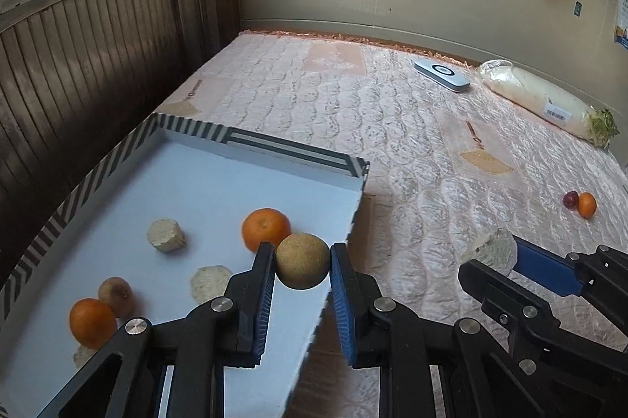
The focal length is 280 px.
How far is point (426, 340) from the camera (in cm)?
6.7
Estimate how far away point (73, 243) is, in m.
0.189
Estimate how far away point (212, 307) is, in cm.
7.7
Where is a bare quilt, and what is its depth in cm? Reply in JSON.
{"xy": [419, 170], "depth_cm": 26.4}
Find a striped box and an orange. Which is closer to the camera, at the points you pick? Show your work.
Striped box: pixel (258, 142), depth ~ 24.3 cm
Orange: pixel (266, 228), depth ~ 18.2 cm
Depths: 18.2 < 24.3
Closer: orange
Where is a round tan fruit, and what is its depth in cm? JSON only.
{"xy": [303, 267], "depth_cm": 10.9}
